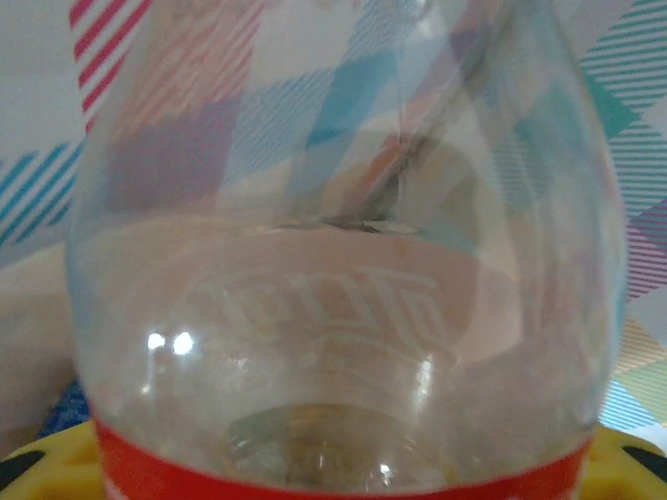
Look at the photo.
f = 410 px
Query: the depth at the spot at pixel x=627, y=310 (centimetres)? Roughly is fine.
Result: 53 centimeters
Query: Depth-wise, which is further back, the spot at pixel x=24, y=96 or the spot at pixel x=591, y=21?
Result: the spot at pixel x=591, y=21
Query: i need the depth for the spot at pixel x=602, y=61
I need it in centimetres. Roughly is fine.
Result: 43 centimeters
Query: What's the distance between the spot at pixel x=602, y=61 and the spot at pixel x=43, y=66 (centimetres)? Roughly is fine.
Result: 50 centimeters
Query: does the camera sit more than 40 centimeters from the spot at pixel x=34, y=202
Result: no
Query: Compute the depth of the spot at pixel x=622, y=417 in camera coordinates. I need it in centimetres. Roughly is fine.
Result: 61 centimeters
